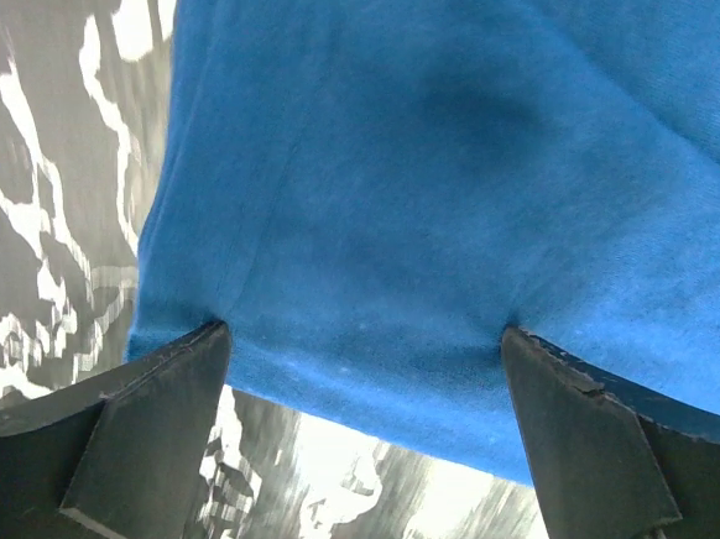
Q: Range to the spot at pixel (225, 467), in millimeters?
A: 186 mm
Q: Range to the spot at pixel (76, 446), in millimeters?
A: 75 mm
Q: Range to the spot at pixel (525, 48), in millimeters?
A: 110 mm
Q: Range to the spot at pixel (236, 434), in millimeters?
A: 177 mm
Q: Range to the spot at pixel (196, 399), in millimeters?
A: 125 mm
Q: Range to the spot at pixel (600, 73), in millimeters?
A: 112 mm
